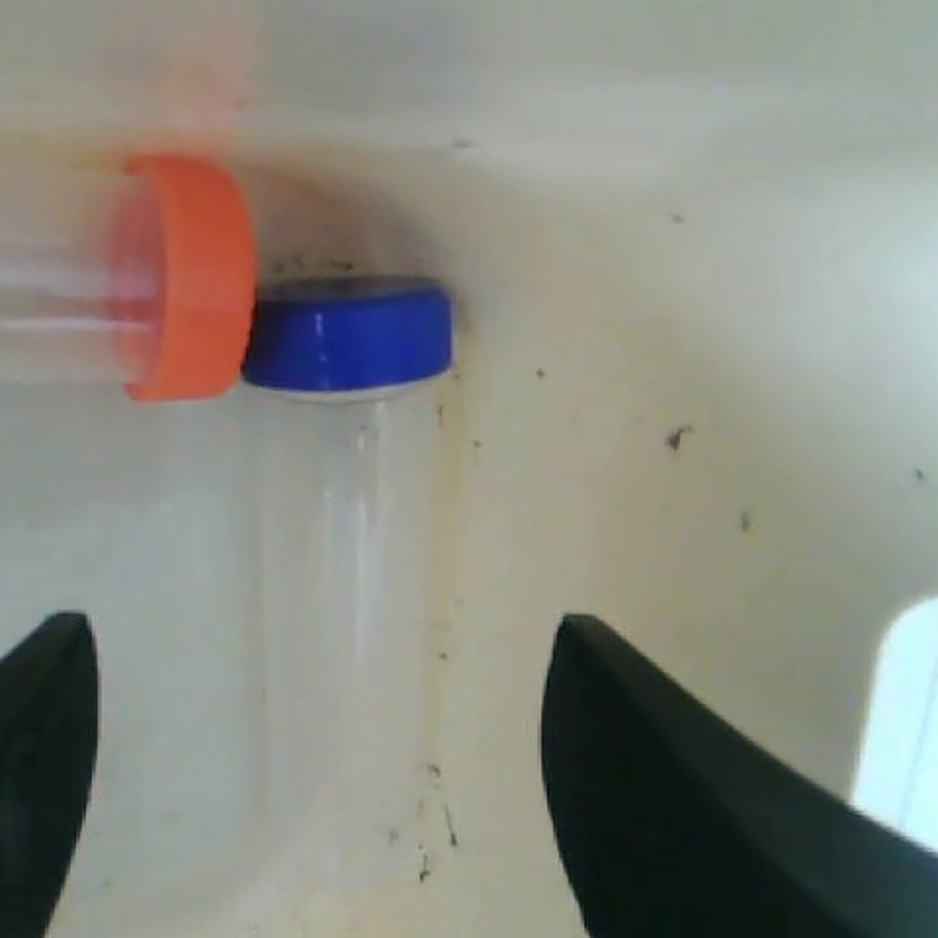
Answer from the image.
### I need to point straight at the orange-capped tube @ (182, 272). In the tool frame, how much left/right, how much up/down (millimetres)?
Left by 20 mm, then up by 45 mm.

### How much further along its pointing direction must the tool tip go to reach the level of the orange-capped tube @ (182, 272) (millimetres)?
32 mm.

